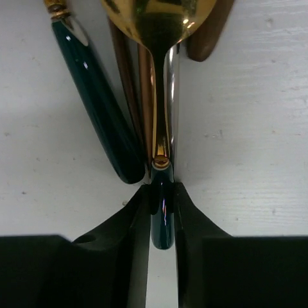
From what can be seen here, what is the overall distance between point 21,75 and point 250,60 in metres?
0.103

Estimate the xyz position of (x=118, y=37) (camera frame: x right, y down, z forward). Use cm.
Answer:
(-1.4, -4.6, 10.0)

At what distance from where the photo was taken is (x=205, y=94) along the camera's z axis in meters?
0.112

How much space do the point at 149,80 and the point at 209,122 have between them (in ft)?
0.121

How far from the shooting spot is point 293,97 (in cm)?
10.6

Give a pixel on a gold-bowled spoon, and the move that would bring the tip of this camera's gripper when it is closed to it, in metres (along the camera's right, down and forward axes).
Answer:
[156,15], offset (-0.005, -0.065, -0.067)

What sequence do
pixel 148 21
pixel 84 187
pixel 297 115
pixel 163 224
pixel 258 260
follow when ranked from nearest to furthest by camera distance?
pixel 258 260 → pixel 148 21 → pixel 297 115 → pixel 163 224 → pixel 84 187

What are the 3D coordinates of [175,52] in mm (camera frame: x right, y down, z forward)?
(8, -37, 92)

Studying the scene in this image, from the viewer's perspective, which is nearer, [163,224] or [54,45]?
[54,45]

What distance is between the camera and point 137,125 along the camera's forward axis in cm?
12.0

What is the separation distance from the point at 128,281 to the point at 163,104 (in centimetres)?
6.9

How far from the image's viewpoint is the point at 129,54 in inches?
4.10

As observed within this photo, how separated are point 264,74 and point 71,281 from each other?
101mm

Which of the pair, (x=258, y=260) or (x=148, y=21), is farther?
(x=148, y=21)

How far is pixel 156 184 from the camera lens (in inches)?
5.11

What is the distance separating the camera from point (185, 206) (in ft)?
0.337

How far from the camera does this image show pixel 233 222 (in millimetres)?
160

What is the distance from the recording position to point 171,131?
117mm
